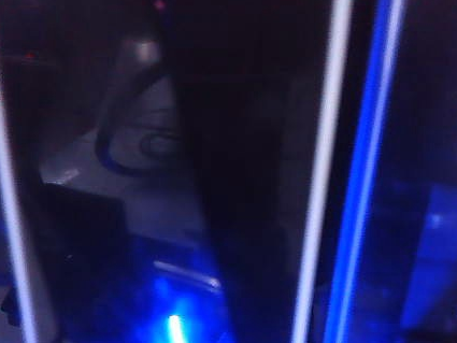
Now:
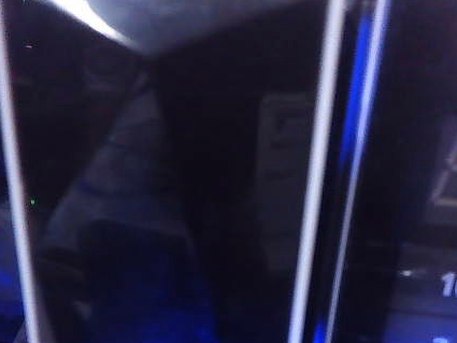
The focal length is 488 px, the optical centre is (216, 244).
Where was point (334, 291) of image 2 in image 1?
[354, 241]
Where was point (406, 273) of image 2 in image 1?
[436, 218]
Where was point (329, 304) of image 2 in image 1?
[348, 255]
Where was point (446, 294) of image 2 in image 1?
out of view
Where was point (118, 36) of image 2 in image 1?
out of view
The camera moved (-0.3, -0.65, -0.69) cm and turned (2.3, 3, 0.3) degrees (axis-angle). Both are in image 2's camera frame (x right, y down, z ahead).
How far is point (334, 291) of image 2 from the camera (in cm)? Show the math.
In image 1: (354, 241)
Lens distortion: small
Corrected for the turn = (354, 241) rotated by (-2.3, -3, -0.3) degrees = (327, 260)
Parallax in y = 260 - 291 = -31 px
Pixels from centre = 260 - 244 = 16 px
Depth = (focal length * move down - pixels from centre * move ahead) / parallax = (488 * (-0.65) - 16 * (-0.69)) / (-31) = (-317.2 - (-11.04)) / (-31) = -306.16 / (-31) = 9.9 cm
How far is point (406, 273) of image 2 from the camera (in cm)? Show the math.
In image 1: (436, 218)
Lens distortion: small
Corrected for the turn = (436, 218) rotated by (-2.3, -3, -0.3) degrees = (406, 237)
Parallax in y = 237 - 273 = -36 px
Pixels from centre = 237 - 244 = -7 px
Depth = (focal length * move down - pixels from centre * move ahead) / parallax = (488 * (-0.65) - (-7) * (-0.69)) / (-36) = (-317.2 - 4.83) / (-36) = -322.03 / (-36) = 8.9 cm
